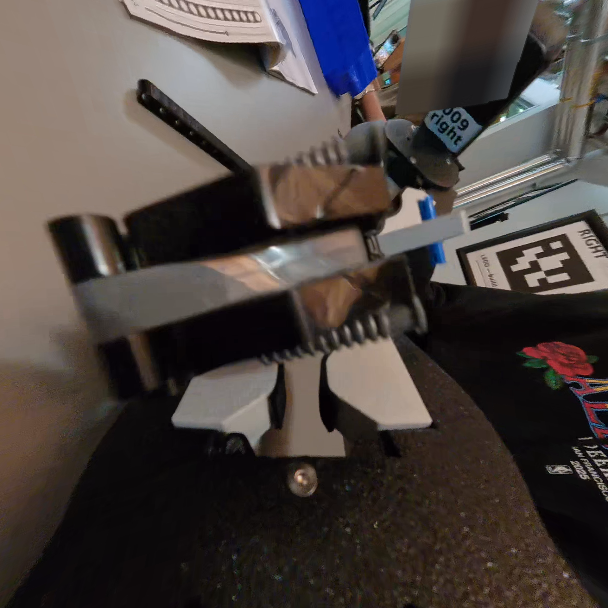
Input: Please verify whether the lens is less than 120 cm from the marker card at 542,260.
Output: yes
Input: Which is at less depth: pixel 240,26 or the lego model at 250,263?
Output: the lego model at 250,263
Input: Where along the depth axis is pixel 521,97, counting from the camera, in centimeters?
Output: approximately 302.0 cm
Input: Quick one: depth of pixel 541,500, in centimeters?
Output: approximately 21.8 cm
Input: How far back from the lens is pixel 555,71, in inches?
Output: approximately 107.4 in
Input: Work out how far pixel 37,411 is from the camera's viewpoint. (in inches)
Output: approximately 2.6 in
